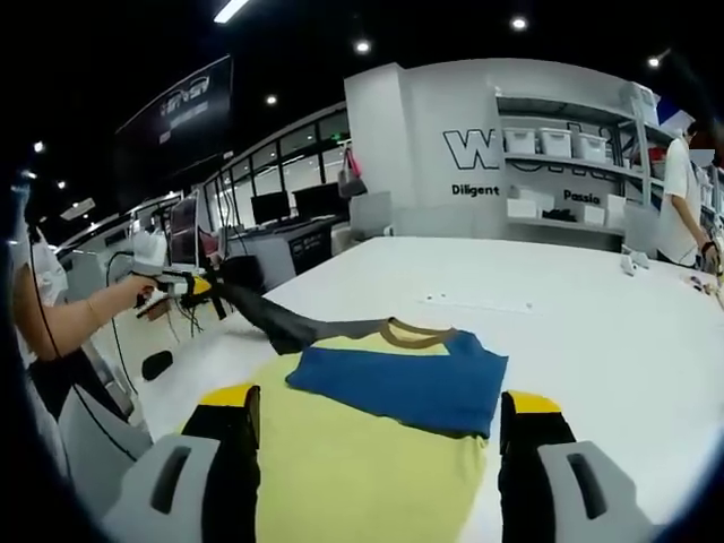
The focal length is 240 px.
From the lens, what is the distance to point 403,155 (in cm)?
225.7

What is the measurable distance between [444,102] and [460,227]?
6.488 ft

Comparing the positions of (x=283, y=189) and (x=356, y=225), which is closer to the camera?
(x=356, y=225)

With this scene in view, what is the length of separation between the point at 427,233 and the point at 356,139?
192.3 centimetres

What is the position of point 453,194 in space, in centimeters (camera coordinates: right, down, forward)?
(85.6, -99.2, 242.0)

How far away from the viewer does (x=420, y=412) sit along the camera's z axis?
25.2cm

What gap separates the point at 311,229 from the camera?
2.31 metres

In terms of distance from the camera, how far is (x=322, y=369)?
1.118 ft

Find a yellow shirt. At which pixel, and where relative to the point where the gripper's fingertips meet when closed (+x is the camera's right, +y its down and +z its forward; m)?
(362, 451), offset (-0.026, 0.128, 0.086)

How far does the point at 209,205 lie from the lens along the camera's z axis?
5.09m

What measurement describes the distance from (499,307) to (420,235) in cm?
80.4

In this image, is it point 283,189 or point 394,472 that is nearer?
point 394,472

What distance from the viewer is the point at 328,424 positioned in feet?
0.83

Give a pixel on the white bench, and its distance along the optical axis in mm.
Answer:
[565,318], 362 mm

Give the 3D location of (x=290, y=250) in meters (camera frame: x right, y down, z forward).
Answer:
(-0.802, -0.309, 2.128)

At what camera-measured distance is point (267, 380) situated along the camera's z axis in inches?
12.98

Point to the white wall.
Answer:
(420,137)

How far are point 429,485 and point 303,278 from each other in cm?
69.8

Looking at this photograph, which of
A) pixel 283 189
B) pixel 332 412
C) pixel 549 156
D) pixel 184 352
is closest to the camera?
pixel 332 412

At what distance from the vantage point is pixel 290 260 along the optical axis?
2.15m
